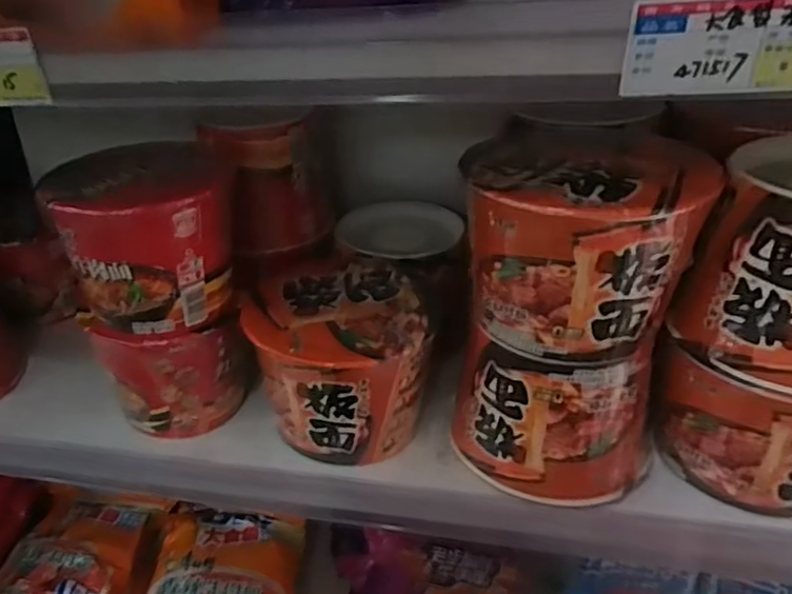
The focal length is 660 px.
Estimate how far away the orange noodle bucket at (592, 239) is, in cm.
42.6
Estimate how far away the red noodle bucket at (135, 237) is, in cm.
47.5
